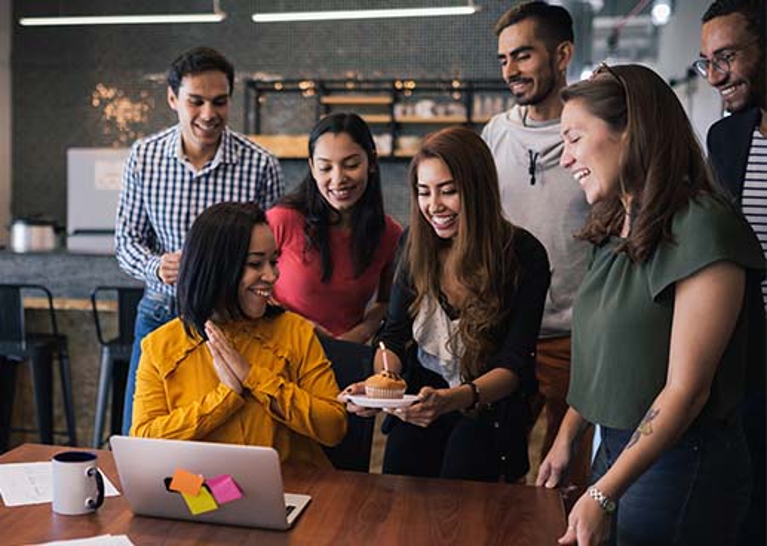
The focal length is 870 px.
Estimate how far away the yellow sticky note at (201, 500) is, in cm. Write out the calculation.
Edge pixels: (201, 486), (214, 511)
Physical span ≈ 4.9 cm
Span in pixels = √((214 − 201)² + (511 − 486)²) = 28 px
Depth = focal length × physical span / span in pixels = 870 × 4.9 / 28 = 152.2 cm
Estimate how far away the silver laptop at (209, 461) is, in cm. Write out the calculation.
Edge pixels: (118, 478), (310, 495)
Physical span ≈ 34.1 cm
Span in pixels = √((310 − 118)² + (495 − 478)²) = 193 px
Depth = focal length × physical span / span in pixels = 870 × 34.1 / 193 = 153.7 cm
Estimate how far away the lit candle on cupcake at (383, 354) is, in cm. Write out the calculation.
Edge pixels: (381, 341), (386, 371)
Physical span ≈ 7.9 cm
Span in pixels = √((386 − 381)² + (371 − 341)²) = 30 px
Depth = focal length × physical span / span in pixels = 870 × 7.9 / 30 = 229.1 cm
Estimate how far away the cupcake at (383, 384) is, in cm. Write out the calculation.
Edge pixels: (364, 384), (406, 384)
Physical span ≈ 9.4 cm
Span in pixels = 406 − 364 = 42 px
Depth = focal length × physical span / span in pixels = 870 × 9.4 / 42 = 194.7 cm
